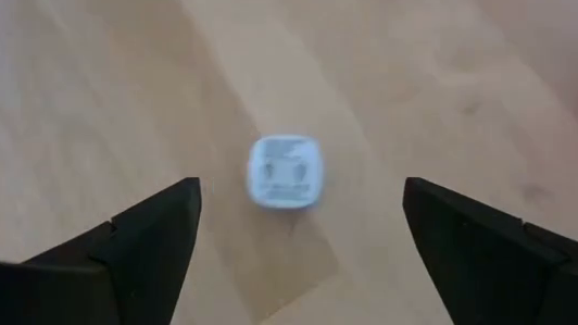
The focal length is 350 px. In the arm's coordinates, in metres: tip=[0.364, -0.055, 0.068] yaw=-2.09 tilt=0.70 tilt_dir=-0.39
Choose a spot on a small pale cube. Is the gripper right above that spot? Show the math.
Small pale cube: at (287, 170)
Going straight down, the gripper lands at: (304, 215)
Error right in the picture ≈ -0.008 m
Error up in the picture ≈ 0.020 m
Picture right, in the arm's axes = (cos(yaw), sin(yaw)) = (cos(-2.09), sin(-2.09)) = (-0.496, -0.868)
Picture up, in the arm's axes = (-sin(yaw), cos(yaw)) = (0.868, -0.496)
Move = error right * picture right + error up * picture up = -0.008 * (-0.496, -0.868) + 0.020 * (0.868, -0.496) = (0.021, -0.003) m
Target = tip + move = (0.364, -0.055) + (0.021, -0.003) = (0.385, -0.058) m
Length of the move = sqrt(0.021^2 + (-0.003)^2) = 0.021 m
Lined up (within 0.02 m)? 0.021 >= 0.02, so no
